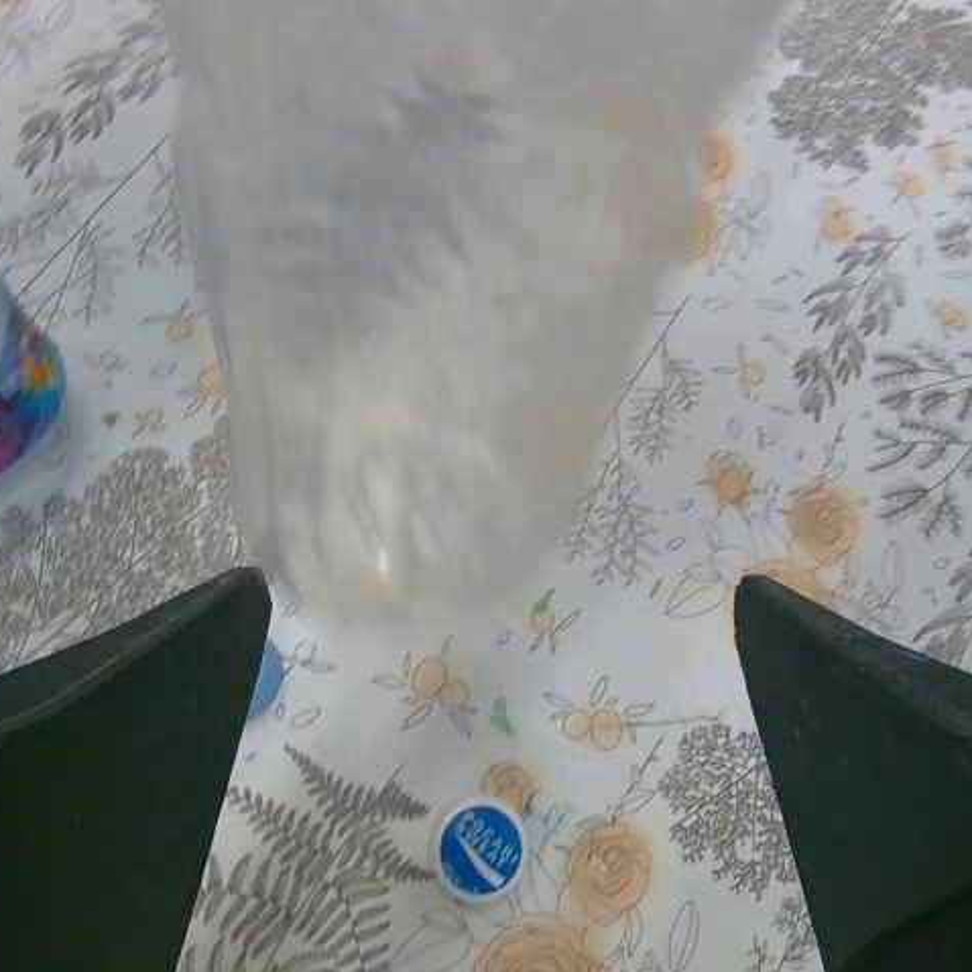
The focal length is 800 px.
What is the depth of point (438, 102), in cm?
34.2
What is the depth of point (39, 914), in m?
0.080
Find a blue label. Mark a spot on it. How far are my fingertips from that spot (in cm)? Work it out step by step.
Where the fingertips would meet: at (499, 592), depth ≈ 14.9 cm
Blue label: at (478, 848), depth ≈ 23.4 cm
Forward = object depth − fingertip depth = 23.4 − 14.9 = 8.5 cm
Right of the fingertips ≈ -0.7 cm
Down from the fingertips ≈ 8.6 cm
Total distance = √(forward² + right² + down²) = √(8.5² + (-0.7)² + 8.6²) = 12.1 cm
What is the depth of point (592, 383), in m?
0.306
